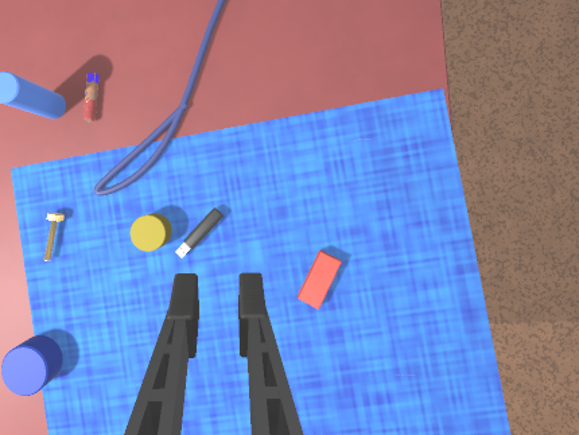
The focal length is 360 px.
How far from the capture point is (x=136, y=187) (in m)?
0.324

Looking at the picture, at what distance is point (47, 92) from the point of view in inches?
11.27

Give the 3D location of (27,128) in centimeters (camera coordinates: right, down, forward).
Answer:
(-25.4, -8.5, 31.4)

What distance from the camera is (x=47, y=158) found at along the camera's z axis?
31.7 cm

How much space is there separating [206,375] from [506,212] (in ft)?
3.822

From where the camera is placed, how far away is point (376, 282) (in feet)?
1.123

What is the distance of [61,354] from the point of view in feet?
1.082

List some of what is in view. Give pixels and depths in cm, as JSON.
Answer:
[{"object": "block", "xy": [319, 279], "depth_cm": 32.7}, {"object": "cylinder", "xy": [151, 232], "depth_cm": 30.7}, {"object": "bolt", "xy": [51, 233], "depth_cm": 31.4}, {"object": "battery", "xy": [90, 97], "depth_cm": 30.6}, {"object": "plug", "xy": [199, 232], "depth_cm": 32.0}]

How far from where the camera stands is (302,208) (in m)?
0.334

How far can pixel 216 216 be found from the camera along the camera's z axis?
12.59 inches

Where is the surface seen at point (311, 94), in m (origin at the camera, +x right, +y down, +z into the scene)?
(0.018, -0.112, 0.327)

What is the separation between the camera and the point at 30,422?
13.25 inches
